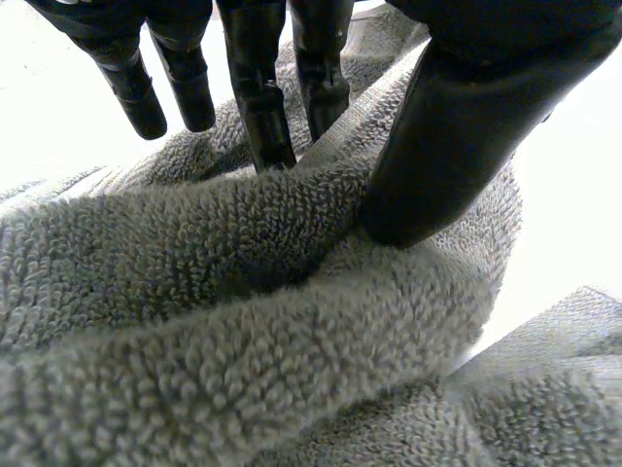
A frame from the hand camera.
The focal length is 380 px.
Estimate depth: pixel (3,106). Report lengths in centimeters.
55.8 cm.
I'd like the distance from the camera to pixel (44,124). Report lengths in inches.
Roughly 20.0 in.
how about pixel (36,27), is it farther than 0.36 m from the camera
yes
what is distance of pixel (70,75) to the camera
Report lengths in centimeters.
Its depth is about 64.8 cm.
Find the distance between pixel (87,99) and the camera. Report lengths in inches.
Looks like 22.2 in.
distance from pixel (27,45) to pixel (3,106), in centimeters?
Estimated: 16.0 cm.
